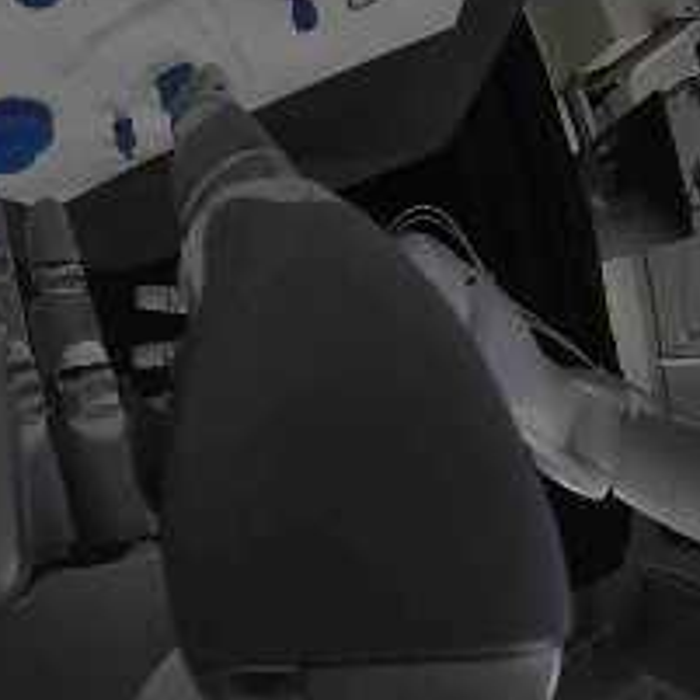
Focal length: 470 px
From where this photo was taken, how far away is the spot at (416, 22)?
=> 31.0 cm
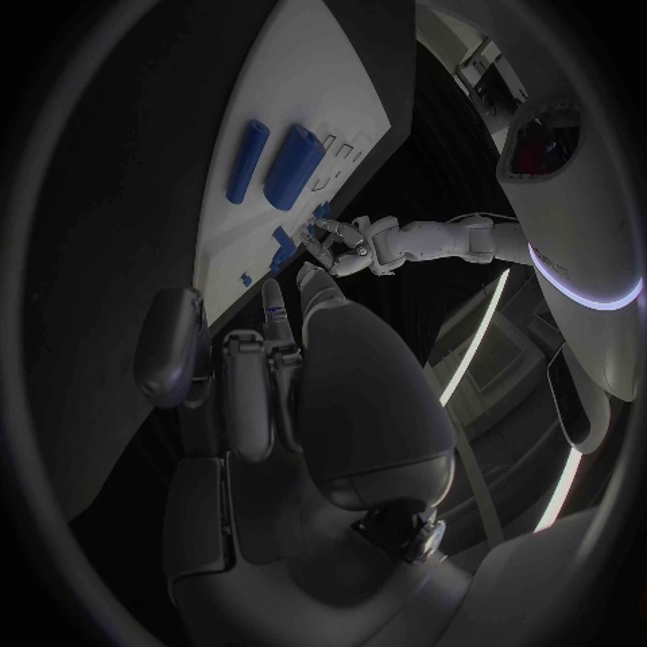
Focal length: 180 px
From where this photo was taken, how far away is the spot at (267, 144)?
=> 10.6 cm
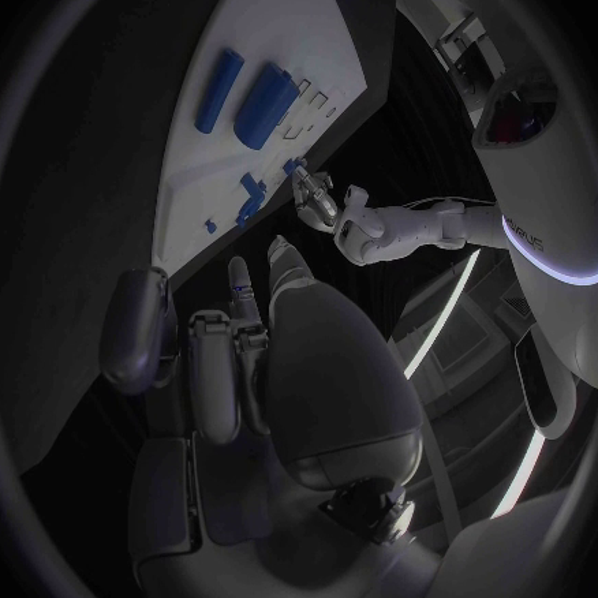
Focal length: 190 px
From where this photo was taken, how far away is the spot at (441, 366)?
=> 209.8 cm
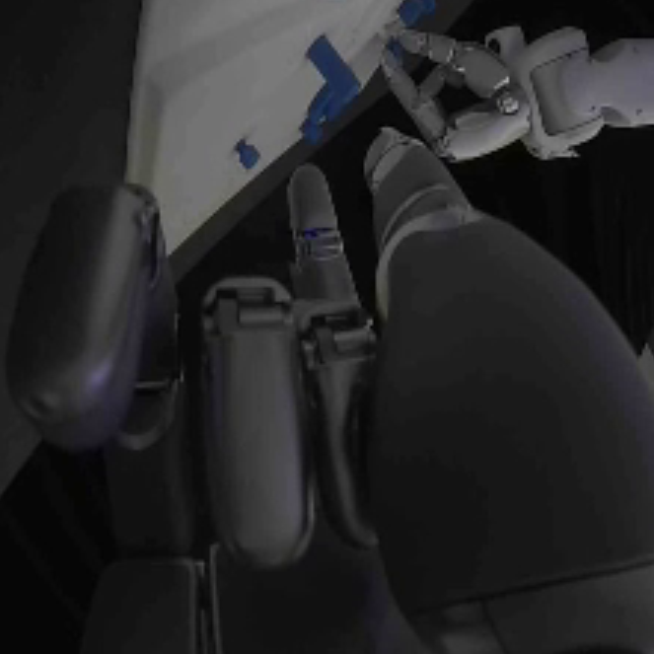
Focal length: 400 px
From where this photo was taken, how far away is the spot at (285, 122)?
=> 32.7 cm
